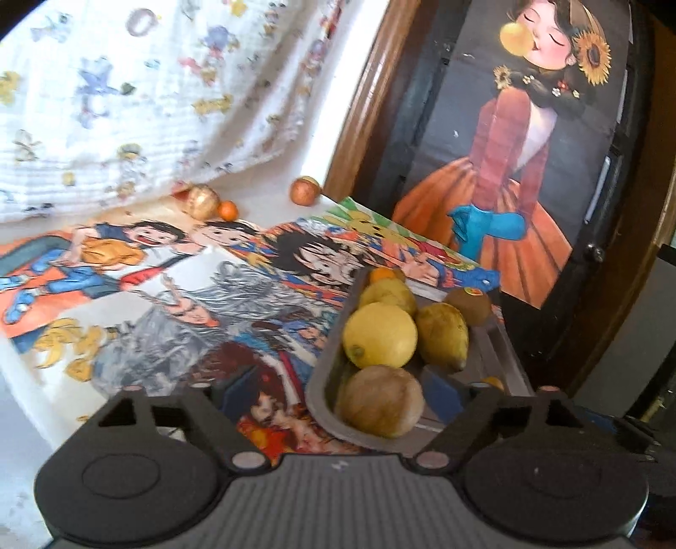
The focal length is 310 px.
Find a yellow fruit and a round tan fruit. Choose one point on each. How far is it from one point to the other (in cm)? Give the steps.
Yellow fruit: pixel (379, 334), depth ≈ 21.7 cm
Round tan fruit: pixel (381, 399), depth ≈ 17.2 cm
Difference across the image ≈ 3.2 cm
Depth difference = 21.7 - 17.2 = 4.5 cm
Distance = √(difference across the image² + depth difference²) = √(3.2² + 4.5²) = 5.5 cm
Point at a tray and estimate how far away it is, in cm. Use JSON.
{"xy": [491, 355], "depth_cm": 31.8}
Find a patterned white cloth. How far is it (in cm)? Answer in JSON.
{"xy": [123, 101], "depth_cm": 21.4}
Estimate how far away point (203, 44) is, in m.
0.257
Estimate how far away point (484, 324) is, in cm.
38.0
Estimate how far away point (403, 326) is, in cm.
22.8
